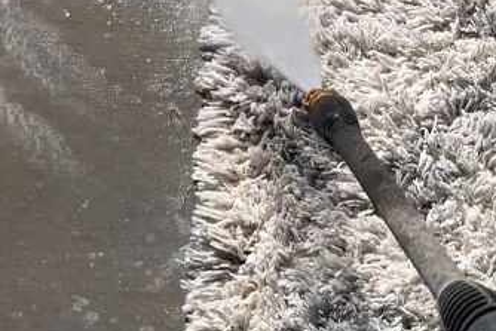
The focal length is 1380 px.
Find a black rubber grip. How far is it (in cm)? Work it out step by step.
Position in the image: (465, 307)
Edge pixels: (443, 328), (490, 288)
Apparent size = sqrt((490 - 443)**2 + (328 - 288)**2) = 62 px
Real size ~ 4.0 cm
Depth = focal length * real size / apparent size = 1380 * 4.0 / 62 = 89.0 cm
